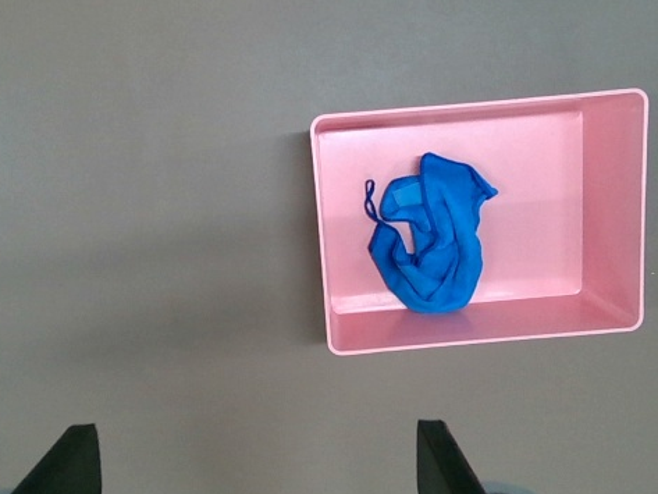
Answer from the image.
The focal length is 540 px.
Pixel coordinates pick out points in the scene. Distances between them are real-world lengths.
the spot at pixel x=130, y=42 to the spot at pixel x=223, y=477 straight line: 543 mm.
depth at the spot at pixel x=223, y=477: 689 mm.
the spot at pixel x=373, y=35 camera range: 591 mm.
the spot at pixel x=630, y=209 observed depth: 560 mm.
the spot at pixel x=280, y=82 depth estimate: 596 mm.
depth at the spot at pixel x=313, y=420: 679 mm.
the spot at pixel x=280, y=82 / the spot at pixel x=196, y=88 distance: 94 mm.
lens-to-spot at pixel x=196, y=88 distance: 592 mm.
